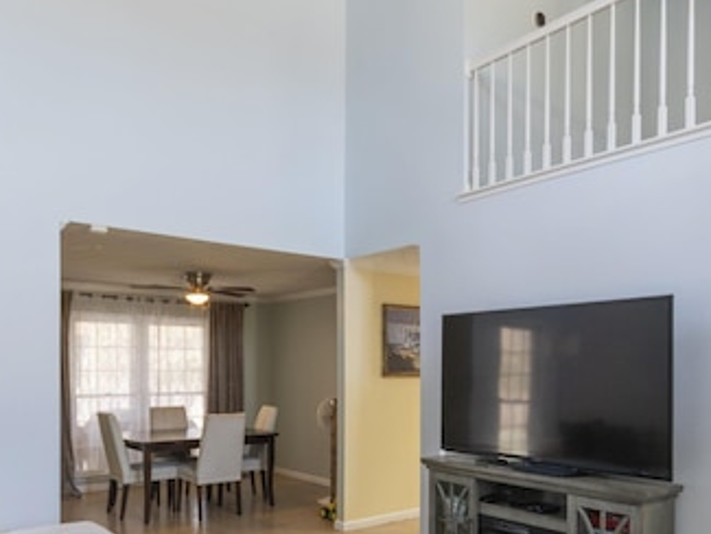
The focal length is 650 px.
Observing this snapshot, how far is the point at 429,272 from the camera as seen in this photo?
186 inches

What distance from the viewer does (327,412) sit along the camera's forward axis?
20.5 feet

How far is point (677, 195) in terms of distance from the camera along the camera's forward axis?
3.39 meters

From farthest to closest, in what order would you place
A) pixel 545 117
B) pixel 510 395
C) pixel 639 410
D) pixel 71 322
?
pixel 71 322
pixel 545 117
pixel 510 395
pixel 639 410

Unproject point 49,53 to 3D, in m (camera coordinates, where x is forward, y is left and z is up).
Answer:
(4.35, 1.95, 1.33)

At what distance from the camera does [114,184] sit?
4.50 m

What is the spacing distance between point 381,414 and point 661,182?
3.06 meters

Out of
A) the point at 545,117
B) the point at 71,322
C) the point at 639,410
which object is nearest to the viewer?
the point at 639,410

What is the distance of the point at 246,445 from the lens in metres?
6.28

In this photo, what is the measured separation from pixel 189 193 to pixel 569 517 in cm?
334

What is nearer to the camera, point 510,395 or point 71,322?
point 510,395

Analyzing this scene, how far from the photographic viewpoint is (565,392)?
3434 millimetres

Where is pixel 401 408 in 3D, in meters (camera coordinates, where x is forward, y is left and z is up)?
(5.71, -0.41, -1.28)

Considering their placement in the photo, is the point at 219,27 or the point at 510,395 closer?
the point at 510,395

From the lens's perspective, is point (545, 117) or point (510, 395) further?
point (545, 117)

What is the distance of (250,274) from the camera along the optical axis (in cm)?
653

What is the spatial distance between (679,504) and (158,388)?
19.8ft

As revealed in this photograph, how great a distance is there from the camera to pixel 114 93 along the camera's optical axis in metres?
4.57

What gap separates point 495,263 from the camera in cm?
427

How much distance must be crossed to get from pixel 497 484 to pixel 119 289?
17.0 feet

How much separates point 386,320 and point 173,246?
1.90 meters

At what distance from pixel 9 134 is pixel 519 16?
3640 mm

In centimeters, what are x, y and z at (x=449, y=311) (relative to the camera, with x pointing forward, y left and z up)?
(454, -66, -33)
